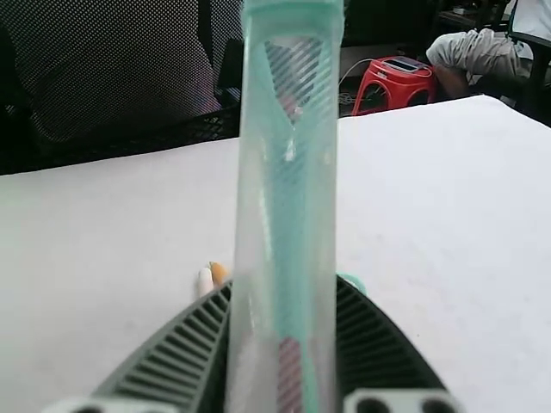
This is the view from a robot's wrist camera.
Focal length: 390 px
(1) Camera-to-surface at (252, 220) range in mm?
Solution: That's 114 millimeters.
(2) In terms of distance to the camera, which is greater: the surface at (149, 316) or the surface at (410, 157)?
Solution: Farther: the surface at (410, 157)
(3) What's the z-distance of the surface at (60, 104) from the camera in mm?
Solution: It's about 586 millimeters away.
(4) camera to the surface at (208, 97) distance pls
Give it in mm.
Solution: 671 millimeters, roughly.
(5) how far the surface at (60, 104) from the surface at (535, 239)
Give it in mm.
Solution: My estimate is 648 millimeters.
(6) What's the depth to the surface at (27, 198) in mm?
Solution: The camera is 414 millimeters from the surface at (27, 198).
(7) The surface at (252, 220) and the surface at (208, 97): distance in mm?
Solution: Estimated: 599 millimeters.
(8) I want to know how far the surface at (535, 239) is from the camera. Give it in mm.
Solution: That's 408 millimeters.
